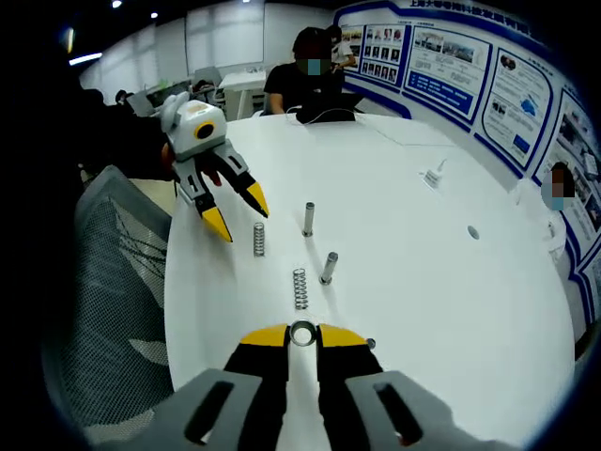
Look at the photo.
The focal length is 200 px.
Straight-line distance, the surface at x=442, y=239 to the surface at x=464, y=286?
approximately 4.0 inches
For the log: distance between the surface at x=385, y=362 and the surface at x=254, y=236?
approximately 9.7 inches
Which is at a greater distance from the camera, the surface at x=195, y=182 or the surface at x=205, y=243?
the surface at x=205, y=243
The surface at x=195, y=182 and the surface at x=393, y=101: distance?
approximately 118.4 inches
